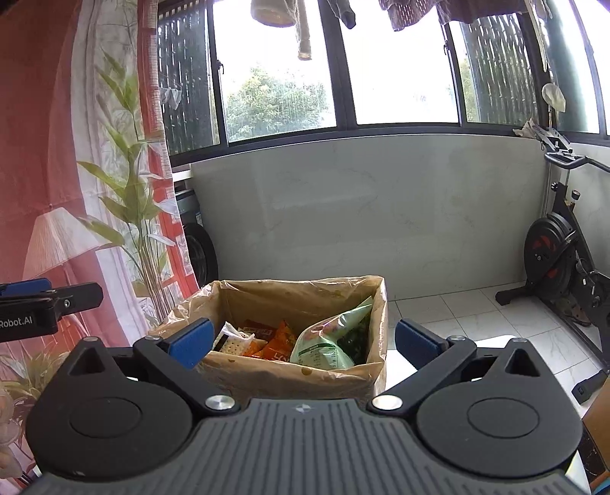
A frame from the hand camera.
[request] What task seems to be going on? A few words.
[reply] Picking or packing packets in a box
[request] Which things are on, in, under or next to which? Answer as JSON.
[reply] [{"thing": "snack packets", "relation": "in", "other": "open box"}, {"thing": "exercise bike", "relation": "on", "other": "tiled floor"}, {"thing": "front-loading machine", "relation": "next to", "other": "patterned curtain"}]
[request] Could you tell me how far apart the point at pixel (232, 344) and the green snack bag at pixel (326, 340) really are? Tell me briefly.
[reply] 15.9 centimeters or so.
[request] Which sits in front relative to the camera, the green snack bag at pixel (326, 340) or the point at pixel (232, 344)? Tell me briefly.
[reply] Looks like the green snack bag.
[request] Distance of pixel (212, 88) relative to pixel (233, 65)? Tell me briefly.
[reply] Roughly 19.5 centimeters.
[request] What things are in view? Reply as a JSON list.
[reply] ["robot gripper", "open box", "snack packets", "exercise bike", "patterned curtain", "windows", "hanging clothes", "front-loading machine", "tiled floor"]
